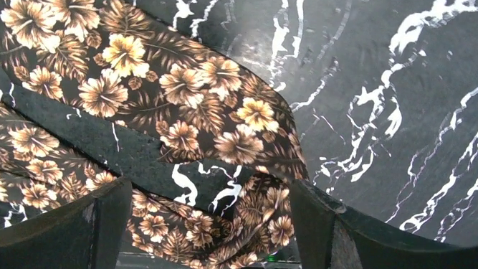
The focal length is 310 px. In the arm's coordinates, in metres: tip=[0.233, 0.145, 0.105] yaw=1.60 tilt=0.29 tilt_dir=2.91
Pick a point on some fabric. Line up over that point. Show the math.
Fabric: pixel (78, 45)
Spot straight below the gripper: (204, 115)
Gap right in the image ≈ -0.076 m
Gap up in the image ≈ 0.043 m
Image right, in the arm's axes = (cos(yaw), sin(yaw)) = (cos(1.60), sin(1.60)) = (-0.029, 1.000)
Image up, in the arm's axes = (-sin(yaw), cos(yaw)) = (-1.000, -0.029)
Move = gap right × image right + gap up × image up = -0.076 × (-0.029, 1.000) + 0.043 × (-1.000, -0.029) = (-0.041, -0.077) m
Target = tip + move = (0.233, 0.145) + (-0.041, -0.077) = (0.192, 0.068) m
Length of the move = √((-0.041)² + (-0.077)²) = 0.087 m
Lined up before moving (within 0.02 m)? 0.087 ≥ 0.02, so no
